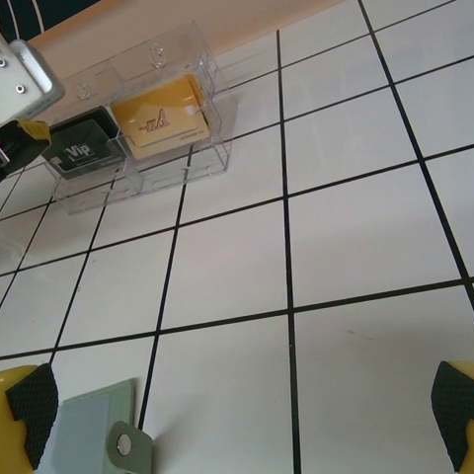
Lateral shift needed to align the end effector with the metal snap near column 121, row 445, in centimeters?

Probably 5.9 cm to the left.

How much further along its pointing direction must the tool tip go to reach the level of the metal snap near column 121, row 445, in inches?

Around 2.4 in forward.

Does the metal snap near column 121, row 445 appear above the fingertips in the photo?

No.

